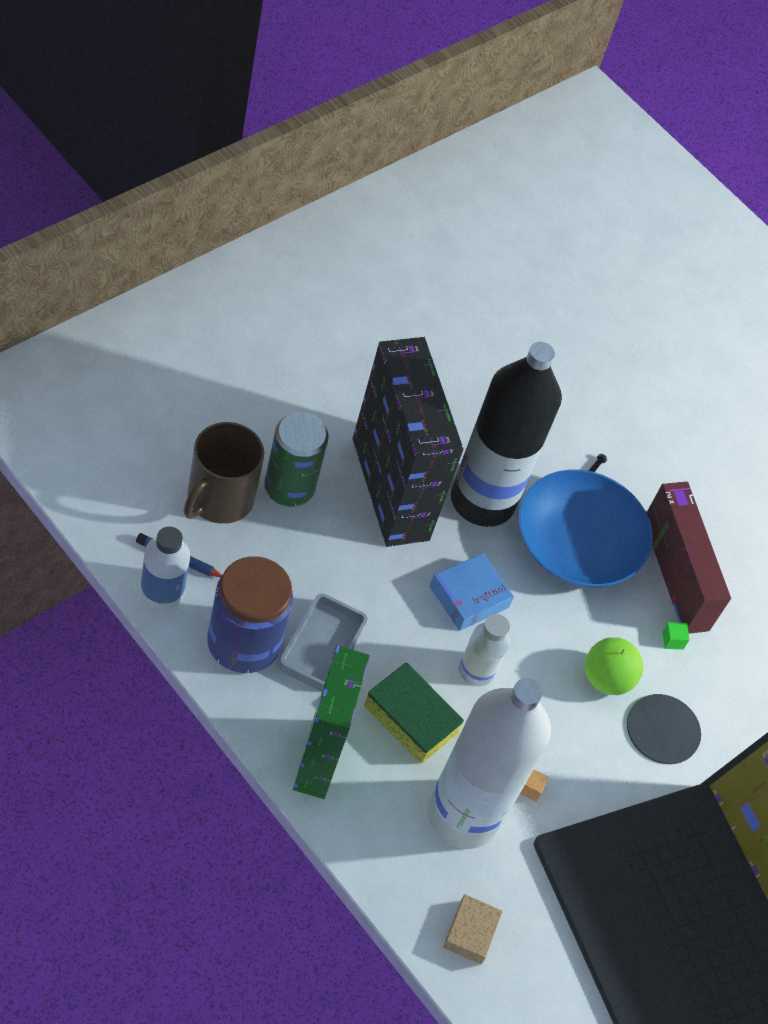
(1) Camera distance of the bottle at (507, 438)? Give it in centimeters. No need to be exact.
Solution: 214
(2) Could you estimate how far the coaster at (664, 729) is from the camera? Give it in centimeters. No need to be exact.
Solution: 218
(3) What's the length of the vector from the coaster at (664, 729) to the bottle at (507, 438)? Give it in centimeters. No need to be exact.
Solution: 41
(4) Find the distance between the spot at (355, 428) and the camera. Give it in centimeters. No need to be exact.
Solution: 232
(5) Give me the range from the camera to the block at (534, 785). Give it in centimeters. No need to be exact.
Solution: 208
